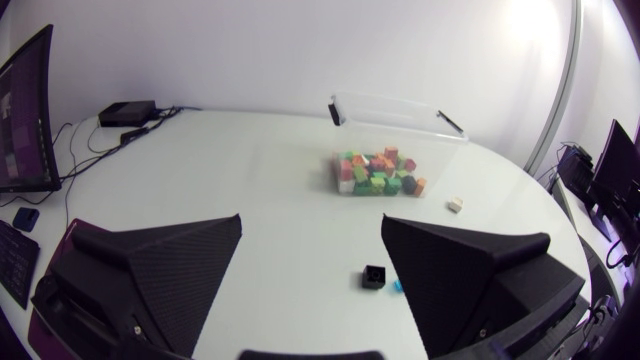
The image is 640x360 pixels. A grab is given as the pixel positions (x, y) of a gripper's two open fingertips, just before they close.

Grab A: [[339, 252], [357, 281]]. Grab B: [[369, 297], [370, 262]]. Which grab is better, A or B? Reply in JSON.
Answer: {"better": "B", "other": "finger_hits_object"}

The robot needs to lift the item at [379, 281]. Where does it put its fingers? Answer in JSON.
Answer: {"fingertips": [[354, 277], [387, 281]]}

